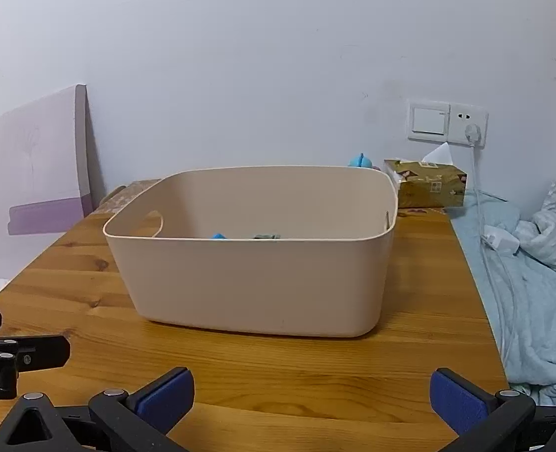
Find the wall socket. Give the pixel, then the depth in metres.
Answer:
[455, 124], 0.708 metres

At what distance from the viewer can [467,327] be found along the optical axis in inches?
13.61

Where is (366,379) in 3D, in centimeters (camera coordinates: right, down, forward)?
(7.7, 13.5, 30.2)

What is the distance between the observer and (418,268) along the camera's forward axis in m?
0.46

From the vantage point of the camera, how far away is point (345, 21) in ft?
2.21

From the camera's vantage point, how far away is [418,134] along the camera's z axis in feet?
2.42

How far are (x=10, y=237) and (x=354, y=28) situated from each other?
1135 mm

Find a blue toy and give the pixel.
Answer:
(363,160)

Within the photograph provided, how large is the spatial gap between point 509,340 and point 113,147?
97.3 cm

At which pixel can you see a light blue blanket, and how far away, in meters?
(544, 293), 0.478 meters

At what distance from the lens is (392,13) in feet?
2.11

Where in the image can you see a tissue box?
(430,183)

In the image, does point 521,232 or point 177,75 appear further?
point 177,75

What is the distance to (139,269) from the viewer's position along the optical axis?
0.35 m

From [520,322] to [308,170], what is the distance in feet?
1.21

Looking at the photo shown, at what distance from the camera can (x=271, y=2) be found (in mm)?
685

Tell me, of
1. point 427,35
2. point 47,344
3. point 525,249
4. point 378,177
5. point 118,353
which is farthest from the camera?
point 427,35

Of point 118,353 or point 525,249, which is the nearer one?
point 118,353

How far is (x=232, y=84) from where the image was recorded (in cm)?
78.4

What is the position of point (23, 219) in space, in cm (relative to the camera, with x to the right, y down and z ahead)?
(-78.0, -5.4, 94.1)

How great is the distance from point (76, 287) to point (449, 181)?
633 millimetres
